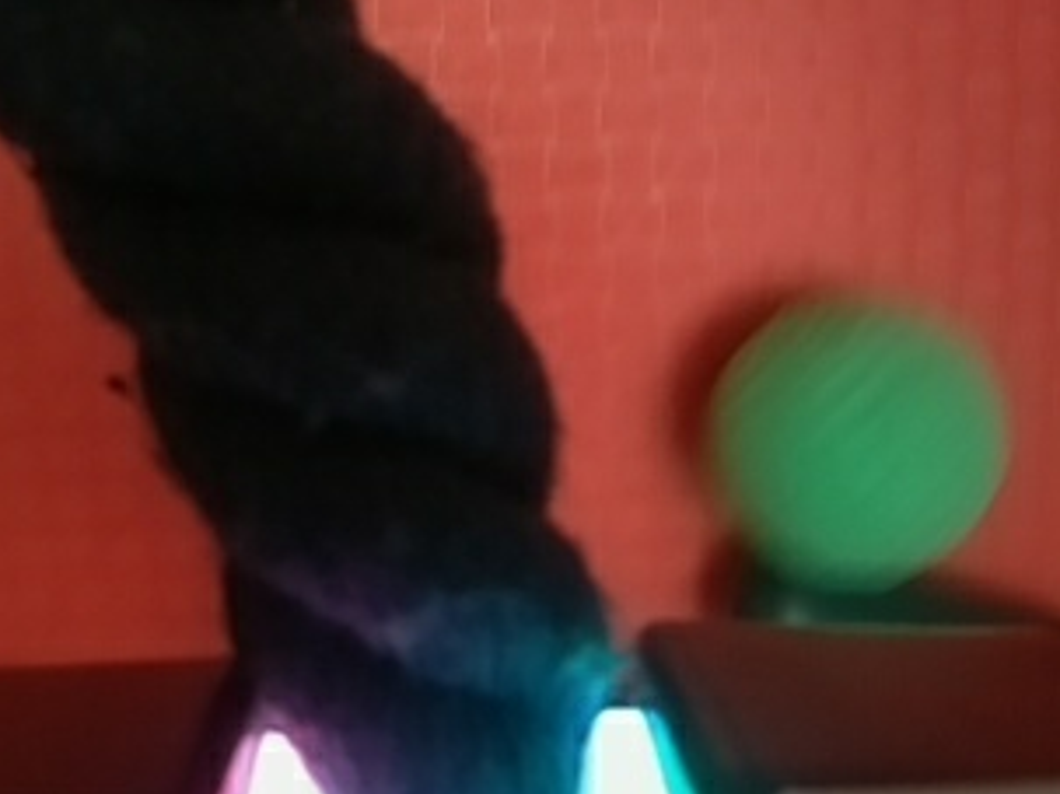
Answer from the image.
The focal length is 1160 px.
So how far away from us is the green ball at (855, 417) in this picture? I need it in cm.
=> 18.6
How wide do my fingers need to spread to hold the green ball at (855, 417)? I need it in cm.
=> 5.0
